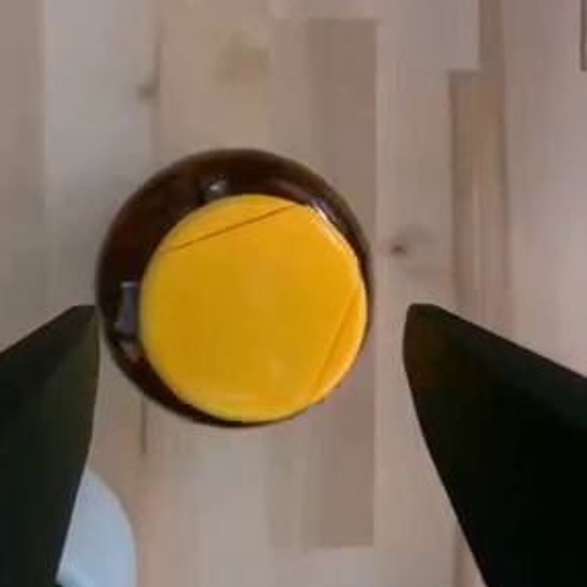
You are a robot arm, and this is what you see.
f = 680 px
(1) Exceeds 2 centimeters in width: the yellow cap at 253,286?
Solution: yes
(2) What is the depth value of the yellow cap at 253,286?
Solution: ~13.5 centimeters
